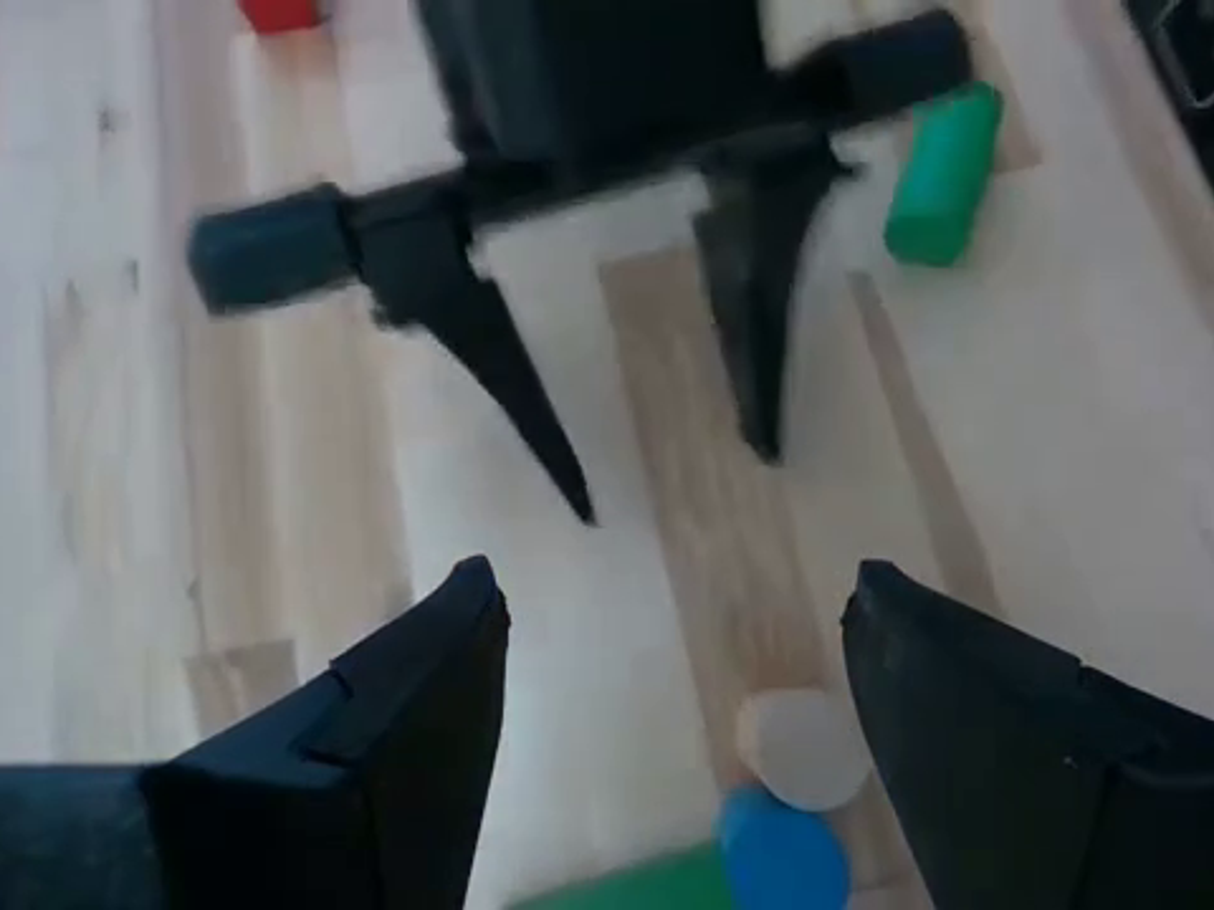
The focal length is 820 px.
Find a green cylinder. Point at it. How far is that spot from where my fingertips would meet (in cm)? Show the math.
Where the fingertips would meet: pixel (672, 606), depth ~ 11.0 cm
Green cylinder: pixel (934, 198), depth ~ 28.1 cm
Forward = object depth - fingertip depth = 28.1 - 11.0 = 17.1 cm
Right of the fingertips ~ 10.6 cm
Down from the fingertips ~ -11.0 cm
Distance = sqrt(forward**2 + right**2 + down**2) = sqrt(17.1**2 + 10.6**2 + (-11.0)**2) = 22.9 cm
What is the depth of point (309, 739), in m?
0.061
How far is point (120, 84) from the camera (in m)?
0.350
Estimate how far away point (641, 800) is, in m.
0.261
